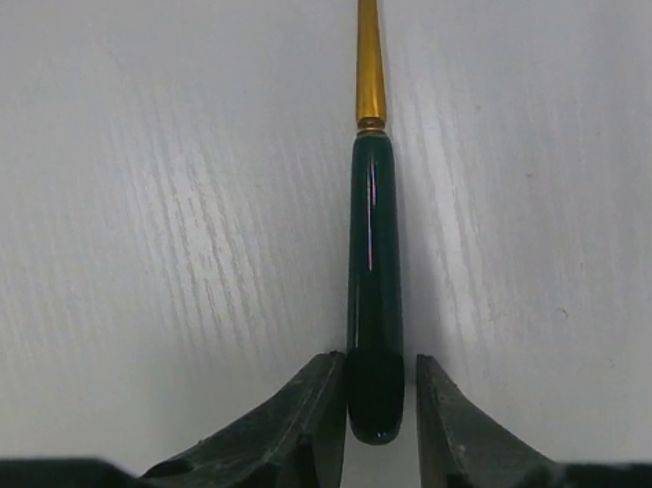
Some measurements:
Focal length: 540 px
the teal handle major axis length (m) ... 0.08
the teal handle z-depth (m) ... 0.14
